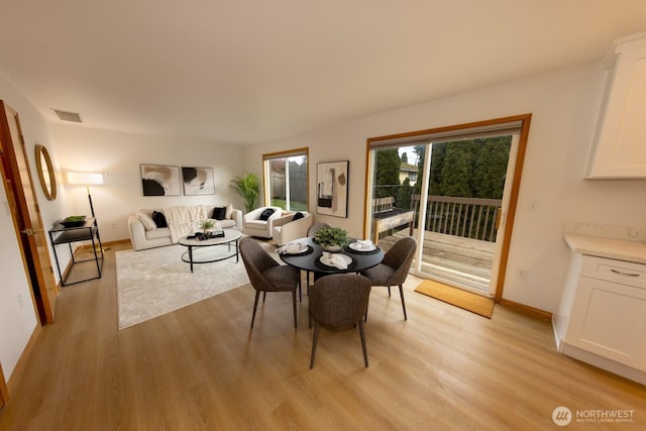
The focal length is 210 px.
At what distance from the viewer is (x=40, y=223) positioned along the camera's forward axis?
2418mm

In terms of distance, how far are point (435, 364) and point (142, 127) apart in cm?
582

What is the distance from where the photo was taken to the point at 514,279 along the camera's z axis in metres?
2.40

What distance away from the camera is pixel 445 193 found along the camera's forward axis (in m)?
3.73

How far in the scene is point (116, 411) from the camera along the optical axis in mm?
1337

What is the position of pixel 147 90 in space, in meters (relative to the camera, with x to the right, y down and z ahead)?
(-2.02, -1.45, 2.48)

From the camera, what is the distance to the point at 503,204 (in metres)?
2.46

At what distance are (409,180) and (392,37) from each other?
2124 millimetres

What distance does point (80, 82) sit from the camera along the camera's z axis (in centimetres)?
229

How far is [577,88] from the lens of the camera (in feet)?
6.36

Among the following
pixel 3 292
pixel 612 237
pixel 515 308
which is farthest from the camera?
pixel 515 308

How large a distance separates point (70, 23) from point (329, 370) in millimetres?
2999

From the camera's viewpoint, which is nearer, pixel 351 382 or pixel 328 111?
pixel 351 382

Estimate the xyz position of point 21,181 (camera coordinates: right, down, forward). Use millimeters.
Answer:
(-2829, -322, 2016)

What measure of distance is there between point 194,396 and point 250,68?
265 centimetres

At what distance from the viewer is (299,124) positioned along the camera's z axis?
390 centimetres

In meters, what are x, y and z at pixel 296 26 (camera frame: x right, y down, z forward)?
(-0.18, -1.29, 1.46)

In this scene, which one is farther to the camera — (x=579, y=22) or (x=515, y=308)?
(x=515, y=308)

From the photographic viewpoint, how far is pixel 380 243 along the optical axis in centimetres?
395

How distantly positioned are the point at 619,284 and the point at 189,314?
144 inches

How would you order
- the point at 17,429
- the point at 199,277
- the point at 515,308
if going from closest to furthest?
the point at 17,429 < the point at 515,308 < the point at 199,277

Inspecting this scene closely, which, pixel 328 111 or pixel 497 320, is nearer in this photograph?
pixel 497 320

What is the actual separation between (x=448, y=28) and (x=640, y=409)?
2793mm
